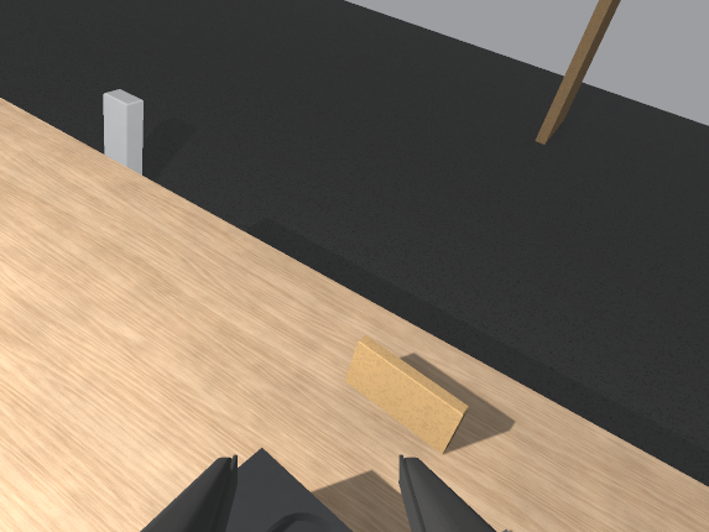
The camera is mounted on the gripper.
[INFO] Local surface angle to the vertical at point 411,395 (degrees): 0
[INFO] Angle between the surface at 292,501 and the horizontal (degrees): 0
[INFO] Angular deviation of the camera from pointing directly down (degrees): 54
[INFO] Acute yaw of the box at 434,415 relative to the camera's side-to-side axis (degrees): 36
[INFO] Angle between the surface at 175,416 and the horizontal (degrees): 0
